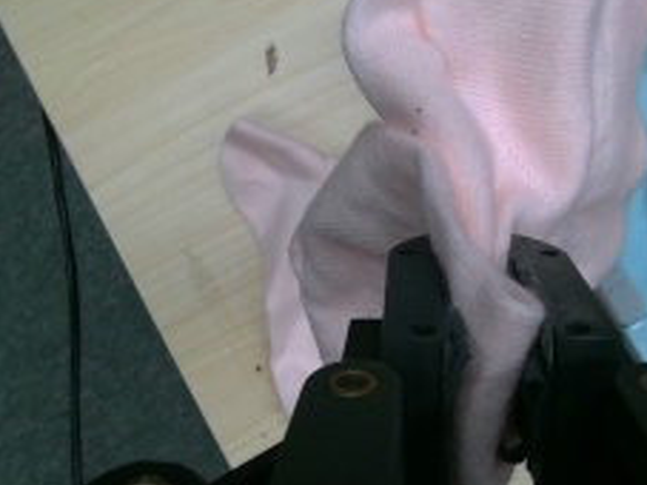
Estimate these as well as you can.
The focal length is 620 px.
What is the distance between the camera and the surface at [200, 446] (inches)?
Somewhere near 37.4 in.
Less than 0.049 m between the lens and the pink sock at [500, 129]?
nope
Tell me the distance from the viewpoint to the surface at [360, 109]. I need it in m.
I'd estimate 0.305 m.
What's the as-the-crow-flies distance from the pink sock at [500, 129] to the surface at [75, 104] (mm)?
Roughly 287 mm.
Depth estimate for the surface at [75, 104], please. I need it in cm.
Around 33.0 cm.
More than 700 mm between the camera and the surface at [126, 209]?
nope
